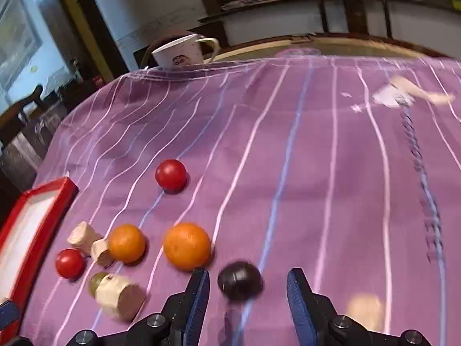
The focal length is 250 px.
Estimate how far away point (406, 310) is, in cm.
12.0
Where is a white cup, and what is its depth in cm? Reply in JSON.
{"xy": [182, 51], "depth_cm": 40.8}
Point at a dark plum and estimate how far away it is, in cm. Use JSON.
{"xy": [240, 280], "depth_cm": 14.7}
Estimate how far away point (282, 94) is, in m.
0.324
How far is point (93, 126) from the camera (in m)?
0.434
